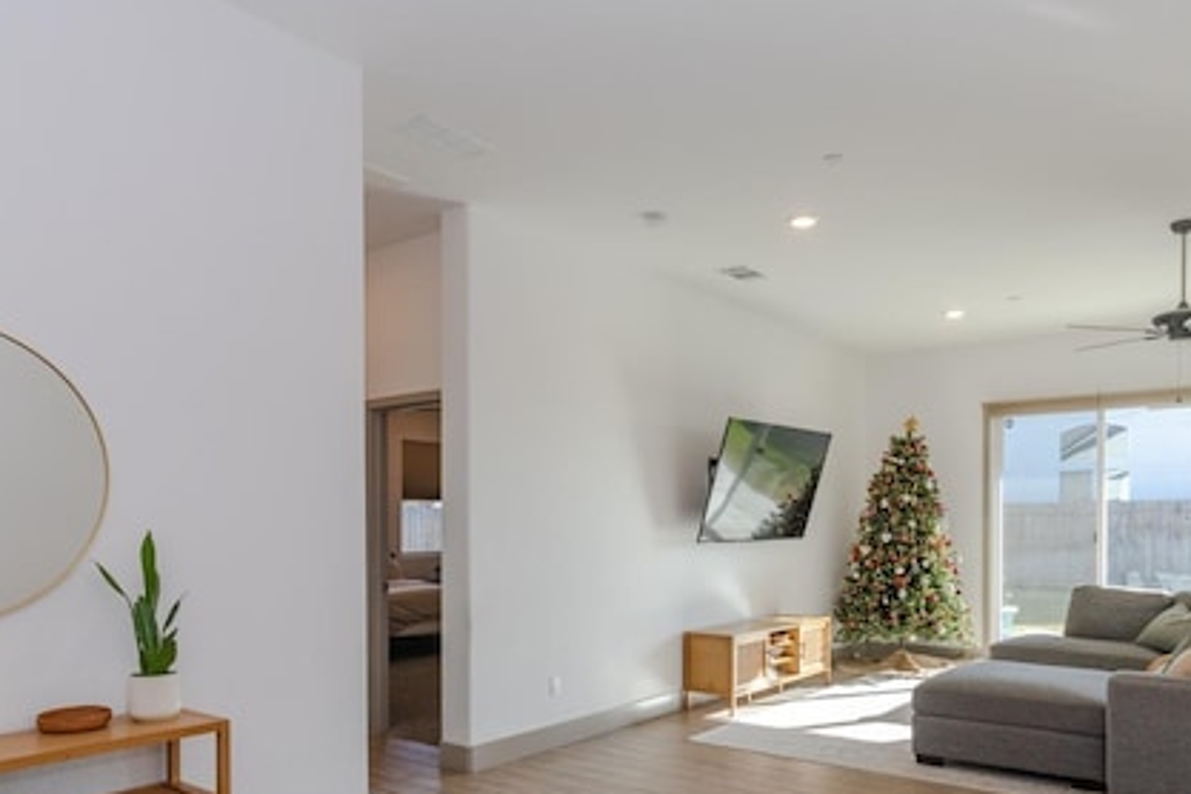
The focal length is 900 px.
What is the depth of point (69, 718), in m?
2.57
